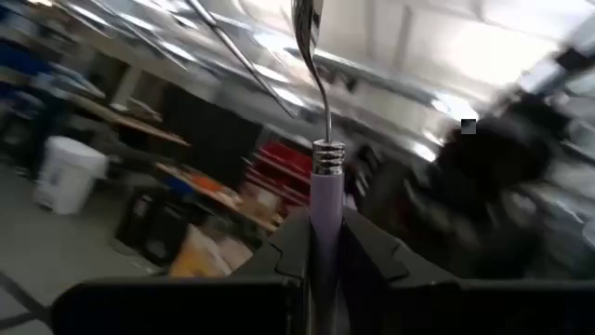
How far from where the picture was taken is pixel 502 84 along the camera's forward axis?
10.335 ft

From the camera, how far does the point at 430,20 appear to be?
2.87 metres

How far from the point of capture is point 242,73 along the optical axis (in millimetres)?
4901

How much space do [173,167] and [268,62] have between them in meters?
2.34

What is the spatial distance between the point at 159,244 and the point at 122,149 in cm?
139.0

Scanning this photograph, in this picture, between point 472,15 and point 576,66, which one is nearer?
point 576,66

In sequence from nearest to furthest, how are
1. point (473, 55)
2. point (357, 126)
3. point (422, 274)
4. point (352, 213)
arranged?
point (422, 274)
point (352, 213)
point (473, 55)
point (357, 126)

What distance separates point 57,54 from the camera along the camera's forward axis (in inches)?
173.35

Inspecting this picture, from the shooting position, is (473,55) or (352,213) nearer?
(352,213)

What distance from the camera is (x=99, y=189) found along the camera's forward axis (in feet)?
12.23

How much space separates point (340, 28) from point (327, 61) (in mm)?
687

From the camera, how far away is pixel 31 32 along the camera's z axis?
430.8 cm

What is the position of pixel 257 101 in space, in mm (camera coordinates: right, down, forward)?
(-685, -1128, 4977)

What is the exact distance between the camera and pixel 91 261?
231.7cm

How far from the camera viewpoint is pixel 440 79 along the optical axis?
11.661 ft

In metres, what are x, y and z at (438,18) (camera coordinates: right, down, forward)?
(1.306, -1.429, 2.806)

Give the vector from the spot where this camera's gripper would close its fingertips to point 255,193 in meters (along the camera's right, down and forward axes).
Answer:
(-0.428, 0.196, 2.743)

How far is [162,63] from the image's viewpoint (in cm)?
493.9

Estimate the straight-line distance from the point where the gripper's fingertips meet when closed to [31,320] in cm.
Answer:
221.5

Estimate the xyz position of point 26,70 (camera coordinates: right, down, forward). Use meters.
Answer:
(-3.891, -1.424, 4.251)

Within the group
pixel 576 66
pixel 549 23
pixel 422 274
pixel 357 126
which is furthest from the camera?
pixel 357 126

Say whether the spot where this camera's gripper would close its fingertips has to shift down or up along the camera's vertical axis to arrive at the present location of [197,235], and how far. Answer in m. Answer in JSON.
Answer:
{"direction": "down", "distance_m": 0.087}

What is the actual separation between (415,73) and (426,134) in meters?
1.05

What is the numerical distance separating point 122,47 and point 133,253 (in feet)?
12.24

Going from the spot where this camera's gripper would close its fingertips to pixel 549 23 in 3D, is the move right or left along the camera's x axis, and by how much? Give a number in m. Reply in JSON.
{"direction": "right", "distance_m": 1.975}

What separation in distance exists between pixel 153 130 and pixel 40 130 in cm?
108.7

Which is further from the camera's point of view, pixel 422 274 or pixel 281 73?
pixel 281 73
